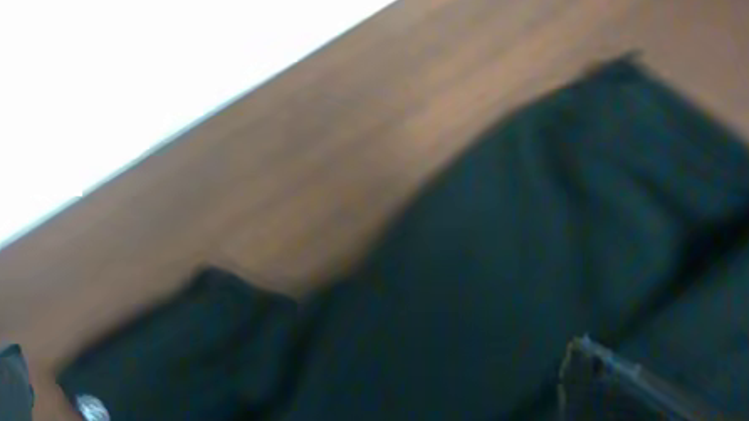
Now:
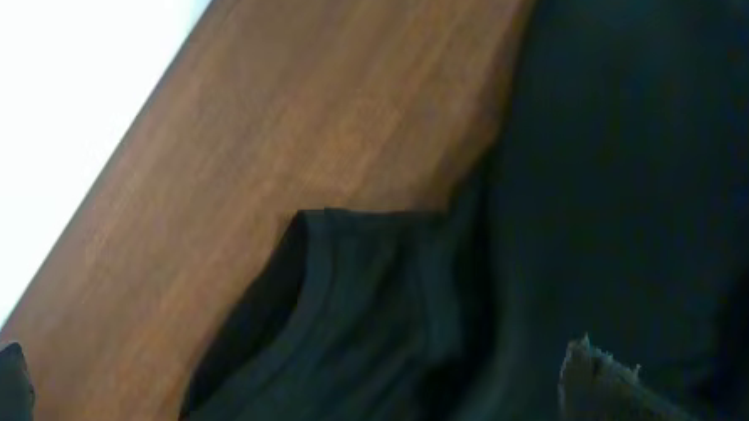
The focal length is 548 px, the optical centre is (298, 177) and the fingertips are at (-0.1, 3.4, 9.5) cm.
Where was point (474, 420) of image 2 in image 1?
out of view
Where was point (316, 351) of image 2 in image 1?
[171, 360]
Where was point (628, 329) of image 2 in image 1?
out of view
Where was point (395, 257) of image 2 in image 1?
[254, 318]
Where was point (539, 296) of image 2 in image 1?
[334, 383]
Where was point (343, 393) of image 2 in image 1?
[176, 399]
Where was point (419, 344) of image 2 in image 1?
[243, 381]
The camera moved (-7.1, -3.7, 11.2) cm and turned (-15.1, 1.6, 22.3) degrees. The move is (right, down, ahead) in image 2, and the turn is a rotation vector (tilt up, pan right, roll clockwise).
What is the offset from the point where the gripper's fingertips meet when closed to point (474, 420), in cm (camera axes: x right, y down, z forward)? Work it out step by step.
In image 1: out of view, so can't triangulate
Depth ≈ 26.0 cm
Right of the camera ≈ 8.4 cm
Down from the camera ≈ 11.7 cm
From the fingertips = (right, down, depth) - fingertips = (8.4, 11.7, 26.0) - (-0.1, 3.4, 9.5) = (8.5, 8.3, 16.5) cm
Is that point where the fingertips would close? no
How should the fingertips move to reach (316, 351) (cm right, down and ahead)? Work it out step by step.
In image 1: (171, 360)
Lens distortion: small
Without the rotation = (171, 360) rotated by (15.1, -1.6, -22.3) degrees = (211, 248)
Shift in x = 211 - 316 = -105 px
Pixels from centre = 211 - 298 = -87 px
Depth = (focal length × move right - pixels from centre × move ahead) / shift = (548 × (-7.1) - (-87) × 11.2) / (-105) = (-3890.8 - (-974.4)) / (-105) = -2916.4 / (-105) = 27.8 cm
Right of the camera = (x - centre x) × depth / focal length = (316 - 298) × 27.8 / 548 = 0.9 cm
Down from the camera = (y - centre y) × depth / focal length = (351 - 177) × 27.8 / 548 = 8.8 cm
From the fingertips = (right, down, depth) - fingertips = (0.9, 8.8, 27.8) - (-0.1, 3.4, 9.5) = (1.0, 5.4, 18.3) cm
Is that point where the fingertips would close? no
